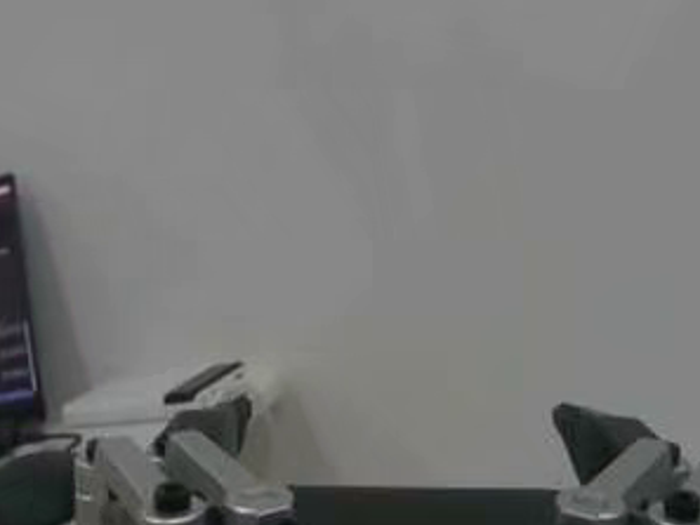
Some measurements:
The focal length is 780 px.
<question>Along the viewing direction, how far away is the surface at (x=477, y=109)? [cm] No need to be exact. Digits only.</question>
<answer>64</answer>
<question>How far is the surface at (x=74, y=92) from where the picture was taken? [cm] No need to be exact. Digits only.</question>
<answer>76</answer>
<question>Depth estimate for the surface at (x=481, y=142), please. [cm] No need to be exact. Digits only.</question>
<answer>65</answer>
